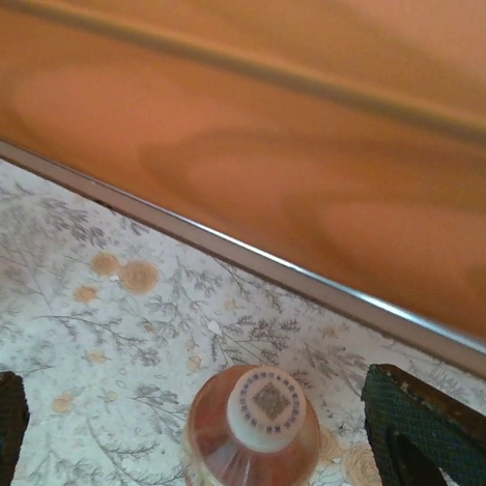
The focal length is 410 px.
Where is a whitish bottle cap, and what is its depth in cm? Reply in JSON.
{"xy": [266, 399], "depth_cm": 16.0}
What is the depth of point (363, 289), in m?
0.42
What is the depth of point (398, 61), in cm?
25.7
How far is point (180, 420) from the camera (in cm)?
33.0
